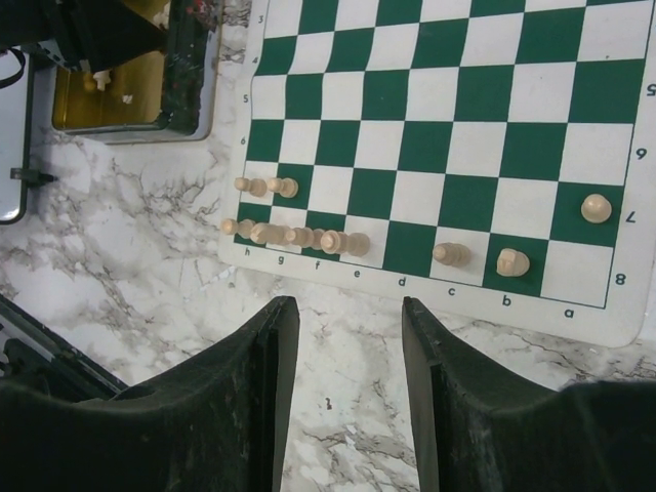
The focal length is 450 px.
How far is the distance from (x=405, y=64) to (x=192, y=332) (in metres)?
0.304

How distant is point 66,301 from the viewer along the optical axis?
545mm

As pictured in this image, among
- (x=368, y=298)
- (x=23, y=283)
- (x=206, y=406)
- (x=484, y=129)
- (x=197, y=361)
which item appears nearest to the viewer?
(x=206, y=406)

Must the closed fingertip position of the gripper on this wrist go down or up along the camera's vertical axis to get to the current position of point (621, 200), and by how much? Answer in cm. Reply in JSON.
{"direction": "up", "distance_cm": 4.7}

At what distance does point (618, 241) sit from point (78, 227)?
54.5cm

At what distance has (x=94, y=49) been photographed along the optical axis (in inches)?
15.07

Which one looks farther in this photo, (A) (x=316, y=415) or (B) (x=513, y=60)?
(A) (x=316, y=415)

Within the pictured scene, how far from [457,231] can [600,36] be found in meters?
0.147

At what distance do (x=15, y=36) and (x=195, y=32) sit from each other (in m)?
0.133

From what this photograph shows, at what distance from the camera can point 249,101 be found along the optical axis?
40.5 centimetres

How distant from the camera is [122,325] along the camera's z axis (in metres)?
0.488

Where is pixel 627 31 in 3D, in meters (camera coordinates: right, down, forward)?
(0.179, -0.129, 0.250)

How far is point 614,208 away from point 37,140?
0.651 meters

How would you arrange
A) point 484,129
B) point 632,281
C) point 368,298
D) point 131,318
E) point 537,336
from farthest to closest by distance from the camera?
point 131,318
point 368,298
point 484,129
point 537,336
point 632,281

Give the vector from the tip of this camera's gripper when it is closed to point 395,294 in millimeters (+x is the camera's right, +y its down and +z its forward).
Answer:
(42, 16, 174)

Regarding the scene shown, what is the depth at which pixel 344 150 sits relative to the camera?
35.1 cm

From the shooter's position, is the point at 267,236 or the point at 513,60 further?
the point at 267,236

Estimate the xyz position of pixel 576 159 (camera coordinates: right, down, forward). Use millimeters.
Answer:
(153, -54, 262)

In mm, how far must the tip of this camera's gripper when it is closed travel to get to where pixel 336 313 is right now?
203

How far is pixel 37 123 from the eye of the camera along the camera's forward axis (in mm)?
597

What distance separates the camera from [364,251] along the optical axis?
0.334m

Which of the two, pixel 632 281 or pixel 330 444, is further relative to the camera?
pixel 330 444

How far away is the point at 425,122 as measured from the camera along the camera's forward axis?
1.034ft

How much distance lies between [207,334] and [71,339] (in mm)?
219

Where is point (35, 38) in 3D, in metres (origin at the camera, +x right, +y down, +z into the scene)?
(-0.226, -0.161, 0.362)

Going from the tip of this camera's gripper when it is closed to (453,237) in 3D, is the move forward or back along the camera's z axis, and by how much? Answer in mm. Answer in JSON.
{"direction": "forward", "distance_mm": 152}

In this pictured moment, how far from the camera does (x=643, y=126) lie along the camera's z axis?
0.800ft
